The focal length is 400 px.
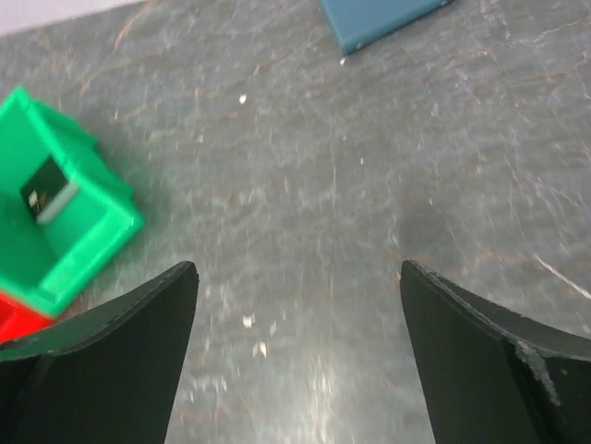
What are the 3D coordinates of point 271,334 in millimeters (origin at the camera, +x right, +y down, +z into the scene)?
(-18, 86, 305)

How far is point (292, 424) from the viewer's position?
28.2cm

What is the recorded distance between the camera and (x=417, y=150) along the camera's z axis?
0.301 metres

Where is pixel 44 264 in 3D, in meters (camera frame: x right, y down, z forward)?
(-0.239, 0.040, 0.381)

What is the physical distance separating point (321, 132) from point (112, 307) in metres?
0.264

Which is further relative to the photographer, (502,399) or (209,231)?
(209,231)

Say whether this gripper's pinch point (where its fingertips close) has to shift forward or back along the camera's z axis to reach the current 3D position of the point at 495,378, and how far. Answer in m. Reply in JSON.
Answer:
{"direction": "back", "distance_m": 0.073}

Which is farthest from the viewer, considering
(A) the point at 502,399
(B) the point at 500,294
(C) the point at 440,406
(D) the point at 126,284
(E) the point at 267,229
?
(D) the point at 126,284

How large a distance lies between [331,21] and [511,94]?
15.8 centimetres

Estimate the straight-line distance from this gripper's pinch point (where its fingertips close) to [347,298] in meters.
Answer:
0.151

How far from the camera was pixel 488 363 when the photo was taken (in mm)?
79

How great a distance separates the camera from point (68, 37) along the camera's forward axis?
50.7 cm

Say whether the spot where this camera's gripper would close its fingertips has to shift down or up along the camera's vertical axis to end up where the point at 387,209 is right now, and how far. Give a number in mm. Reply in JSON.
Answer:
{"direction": "up", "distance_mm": 27}

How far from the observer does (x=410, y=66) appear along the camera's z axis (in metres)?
0.322

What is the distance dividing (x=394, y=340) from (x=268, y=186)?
0.160m

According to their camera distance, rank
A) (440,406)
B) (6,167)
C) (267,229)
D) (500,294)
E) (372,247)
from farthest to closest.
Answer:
(6,167) > (267,229) > (372,247) > (500,294) > (440,406)

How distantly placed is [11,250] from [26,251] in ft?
0.047

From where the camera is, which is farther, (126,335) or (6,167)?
(6,167)

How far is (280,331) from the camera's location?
30.3 cm

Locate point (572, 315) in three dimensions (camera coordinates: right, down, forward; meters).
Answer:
(0.169, 0.057, 0.238)

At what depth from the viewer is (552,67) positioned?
0.281m

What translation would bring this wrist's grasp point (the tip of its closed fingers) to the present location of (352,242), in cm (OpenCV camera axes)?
(4.2, -0.2, 15.1)

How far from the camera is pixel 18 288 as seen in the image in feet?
1.103

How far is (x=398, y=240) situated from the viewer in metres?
0.288

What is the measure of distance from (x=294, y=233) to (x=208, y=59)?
213 millimetres

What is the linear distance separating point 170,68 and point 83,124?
0.122 meters

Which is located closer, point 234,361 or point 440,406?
point 440,406
